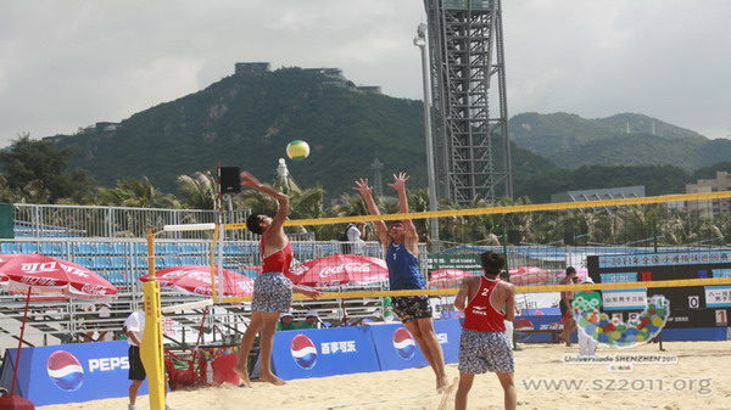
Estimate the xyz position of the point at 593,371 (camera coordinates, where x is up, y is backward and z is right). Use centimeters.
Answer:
(-225, -1180, 308)

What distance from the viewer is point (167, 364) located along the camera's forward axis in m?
11.9

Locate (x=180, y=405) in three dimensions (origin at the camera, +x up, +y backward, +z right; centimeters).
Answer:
(-237, -1029, -217)

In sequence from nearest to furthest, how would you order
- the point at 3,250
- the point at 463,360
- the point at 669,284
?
the point at 463,360 → the point at 669,284 → the point at 3,250

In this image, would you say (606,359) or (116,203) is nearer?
(606,359)

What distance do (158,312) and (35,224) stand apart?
1259cm

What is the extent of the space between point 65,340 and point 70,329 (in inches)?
9.1

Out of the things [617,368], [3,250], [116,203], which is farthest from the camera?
[116,203]

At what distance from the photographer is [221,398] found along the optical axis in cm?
1068

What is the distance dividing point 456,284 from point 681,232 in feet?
24.2

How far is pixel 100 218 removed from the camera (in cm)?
1906

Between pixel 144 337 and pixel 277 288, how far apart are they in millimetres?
1349

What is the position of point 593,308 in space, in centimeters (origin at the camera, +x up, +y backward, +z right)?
(-191, -1616, 422)

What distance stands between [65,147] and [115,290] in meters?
54.1

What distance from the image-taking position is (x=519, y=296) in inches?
906

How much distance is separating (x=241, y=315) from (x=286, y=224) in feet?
23.1

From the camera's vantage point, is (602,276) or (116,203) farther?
(116,203)

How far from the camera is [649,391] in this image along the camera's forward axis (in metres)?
9.41

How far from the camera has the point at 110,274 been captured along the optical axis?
1527 centimetres

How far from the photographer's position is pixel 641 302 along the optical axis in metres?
16.4

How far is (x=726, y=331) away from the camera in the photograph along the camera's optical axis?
54.2 ft

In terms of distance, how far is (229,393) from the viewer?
1112 centimetres

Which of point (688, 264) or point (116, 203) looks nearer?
point (688, 264)
